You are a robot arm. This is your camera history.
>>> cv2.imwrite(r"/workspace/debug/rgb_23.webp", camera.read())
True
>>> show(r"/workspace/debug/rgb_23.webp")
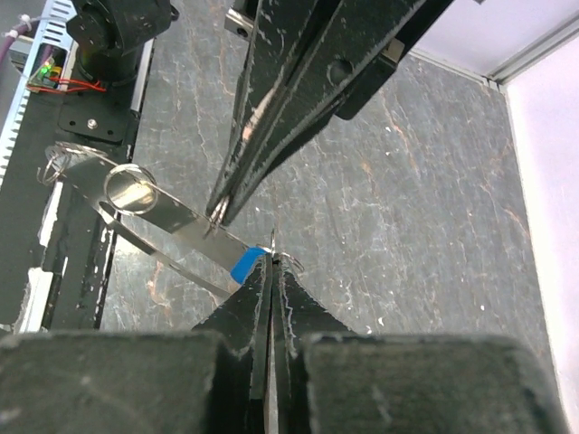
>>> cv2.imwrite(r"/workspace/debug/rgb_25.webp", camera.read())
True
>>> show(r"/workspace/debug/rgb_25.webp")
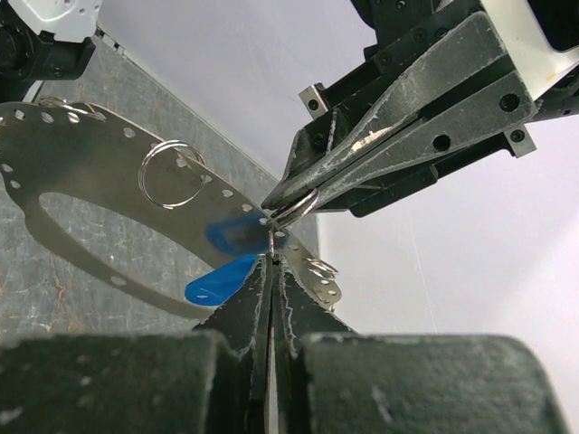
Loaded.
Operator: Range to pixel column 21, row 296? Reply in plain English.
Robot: Somewhere near 408 millimeters.
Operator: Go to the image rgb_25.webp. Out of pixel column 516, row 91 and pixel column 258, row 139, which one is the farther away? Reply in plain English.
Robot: Pixel column 258, row 139 is further.
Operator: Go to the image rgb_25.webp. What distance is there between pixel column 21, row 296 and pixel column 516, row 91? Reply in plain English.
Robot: I get 475 millimeters.
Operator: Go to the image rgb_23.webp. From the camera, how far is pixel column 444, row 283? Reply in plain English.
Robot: Somewhere near 607 millimeters.
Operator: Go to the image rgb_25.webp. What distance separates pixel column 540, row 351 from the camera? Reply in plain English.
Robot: The depth is 678 millimeters.
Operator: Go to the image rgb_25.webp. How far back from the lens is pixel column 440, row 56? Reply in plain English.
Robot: The depth is 165 millimeters.
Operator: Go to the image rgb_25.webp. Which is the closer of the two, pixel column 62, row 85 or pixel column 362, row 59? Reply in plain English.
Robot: Pixel column 62, row 85 is in front.
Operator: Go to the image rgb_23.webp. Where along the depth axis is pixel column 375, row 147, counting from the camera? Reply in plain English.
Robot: Roughly 631 millimeters from the viewpoint.
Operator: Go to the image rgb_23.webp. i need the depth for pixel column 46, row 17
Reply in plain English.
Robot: Pixel column 46, row 17 sits about 458 millimeters away.
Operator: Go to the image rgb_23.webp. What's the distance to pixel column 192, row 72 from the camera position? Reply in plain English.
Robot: Somewhere near 525 millimeters.
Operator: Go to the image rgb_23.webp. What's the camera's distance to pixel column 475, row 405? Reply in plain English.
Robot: Close to 30 millimeters.
